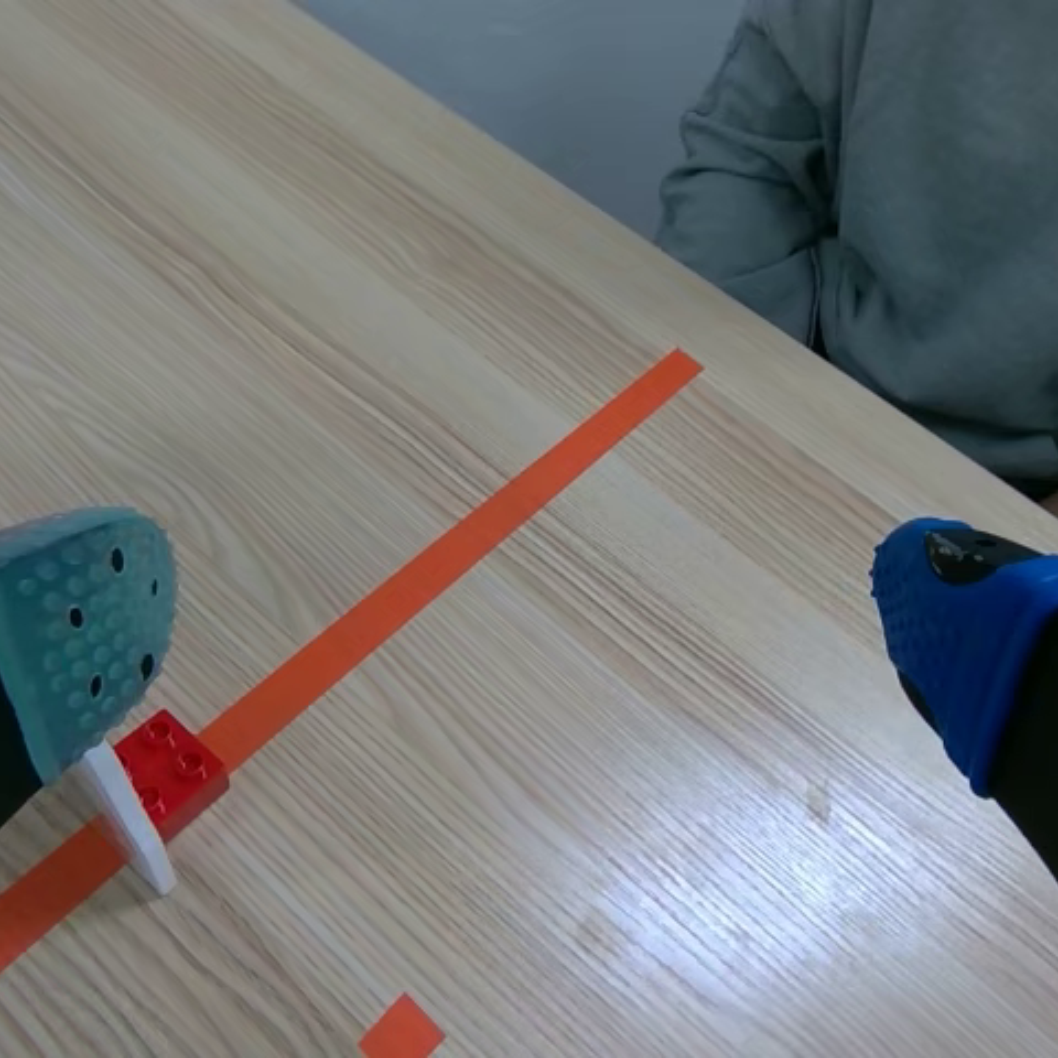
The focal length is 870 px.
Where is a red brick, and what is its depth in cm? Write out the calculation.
Position in the image: (166, 772)
Endpoints: (132, 733), (201, 810)
Size in the image = sqrt((201 - 132)**2 + (810 - 733)**2) = 103 px
Real size ~ 3.5 cm
Depth = focal length * real size / size in the image = 870 * 3.5 / 103 = 29.6 cm
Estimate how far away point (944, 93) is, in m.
0.520
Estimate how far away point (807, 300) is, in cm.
66.7
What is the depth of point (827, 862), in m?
0.334
